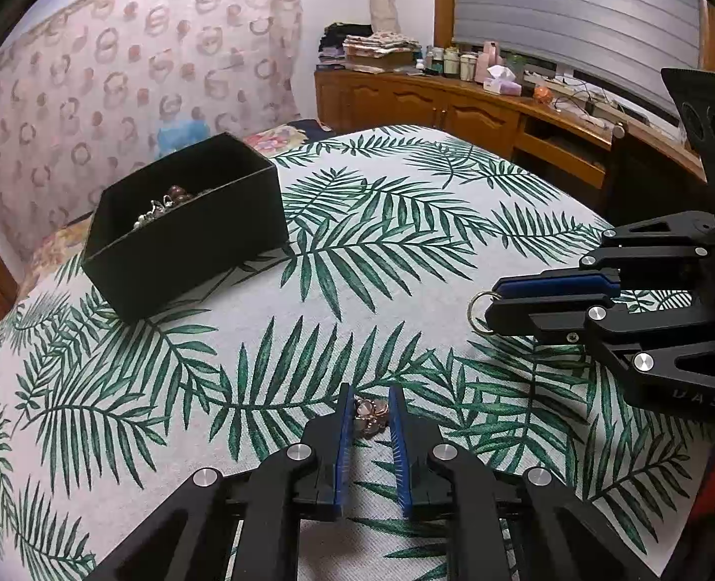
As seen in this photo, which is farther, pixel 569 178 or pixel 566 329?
pixel 569 178

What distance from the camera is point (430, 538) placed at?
85mm

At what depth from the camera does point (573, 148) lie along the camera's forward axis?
0.85 m

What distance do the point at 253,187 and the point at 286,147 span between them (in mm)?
1154

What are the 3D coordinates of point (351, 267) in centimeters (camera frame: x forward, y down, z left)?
(18.5, -1.4, 0.4)

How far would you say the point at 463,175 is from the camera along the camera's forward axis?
0.28m

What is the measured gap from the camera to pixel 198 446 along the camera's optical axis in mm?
111

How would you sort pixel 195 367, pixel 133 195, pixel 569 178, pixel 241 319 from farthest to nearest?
pixel 569 178
pixel 133 195
pixel 241 319
pixel 195 367

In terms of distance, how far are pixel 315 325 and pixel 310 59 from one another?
2.29 m

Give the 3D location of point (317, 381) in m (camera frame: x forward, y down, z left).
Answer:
(0.135, 0.041, 0.018)

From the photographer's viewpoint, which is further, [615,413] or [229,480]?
[615,413]

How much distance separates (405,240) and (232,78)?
202.9 centimetres

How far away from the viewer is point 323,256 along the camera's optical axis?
7.61 inches

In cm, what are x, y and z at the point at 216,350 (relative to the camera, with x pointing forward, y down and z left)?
(14.7, 3.0, 7.4)

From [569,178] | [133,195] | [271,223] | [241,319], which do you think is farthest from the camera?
[569,178]

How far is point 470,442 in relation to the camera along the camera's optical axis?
111mm

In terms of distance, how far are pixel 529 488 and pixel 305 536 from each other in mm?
82

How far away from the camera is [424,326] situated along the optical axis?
15.4 cm

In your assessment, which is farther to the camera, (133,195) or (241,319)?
(133,195)

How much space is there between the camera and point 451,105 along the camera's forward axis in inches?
44.98

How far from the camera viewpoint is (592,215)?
238 mm

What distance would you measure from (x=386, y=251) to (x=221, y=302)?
10.6 centimetres

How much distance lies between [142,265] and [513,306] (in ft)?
0.62
